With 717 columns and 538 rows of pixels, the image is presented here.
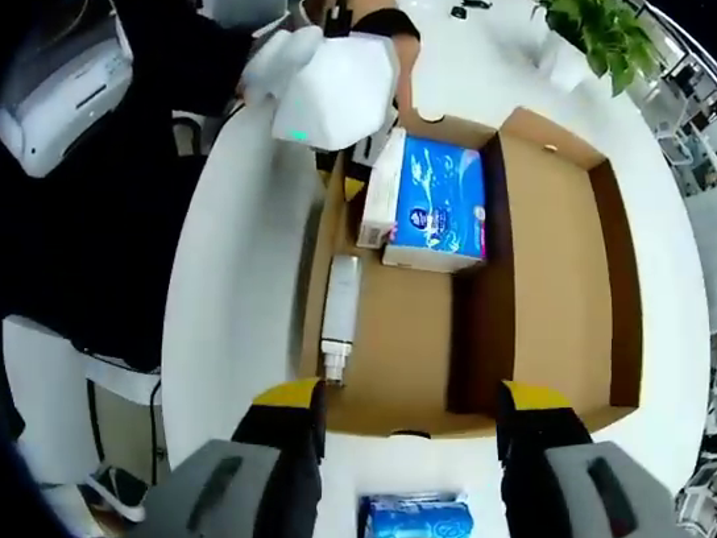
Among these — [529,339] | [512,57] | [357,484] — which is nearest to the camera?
[529,339]

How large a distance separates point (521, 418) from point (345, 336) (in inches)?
7.21

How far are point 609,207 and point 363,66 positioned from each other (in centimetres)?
31.0

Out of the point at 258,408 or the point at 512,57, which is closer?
the point at 258,408

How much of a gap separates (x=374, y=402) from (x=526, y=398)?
200 millimetres

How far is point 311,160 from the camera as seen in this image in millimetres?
331

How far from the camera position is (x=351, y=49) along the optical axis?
0.411 feet

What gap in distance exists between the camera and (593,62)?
29.0 centimetres

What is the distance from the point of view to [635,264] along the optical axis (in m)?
0.182

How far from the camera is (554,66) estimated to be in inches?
15.80

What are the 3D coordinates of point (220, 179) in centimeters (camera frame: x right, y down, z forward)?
(-18.4, -11.3, 32.1)

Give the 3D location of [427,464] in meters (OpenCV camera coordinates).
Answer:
(0.064, 0.208, 0.234)

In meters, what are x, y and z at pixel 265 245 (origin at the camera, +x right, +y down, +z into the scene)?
(-0.104, -0.025, 0.297)

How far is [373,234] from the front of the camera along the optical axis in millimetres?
259

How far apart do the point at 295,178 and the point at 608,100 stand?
3.062ft

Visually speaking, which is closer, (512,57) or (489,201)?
(489,201)

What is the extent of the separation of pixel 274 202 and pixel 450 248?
0.205 m

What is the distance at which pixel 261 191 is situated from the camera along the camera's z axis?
31.6 cm

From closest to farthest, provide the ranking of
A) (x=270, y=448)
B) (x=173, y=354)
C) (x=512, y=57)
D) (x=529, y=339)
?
1. (x=270, y=448)
2. (x=529, y=339)
3. (x=173, y=354)
4. (x=512, y=57)

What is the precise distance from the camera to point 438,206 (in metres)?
0.248

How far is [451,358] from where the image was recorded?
269 millimetres

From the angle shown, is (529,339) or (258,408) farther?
(529,339)

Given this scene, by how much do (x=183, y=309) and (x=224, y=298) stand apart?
58mm
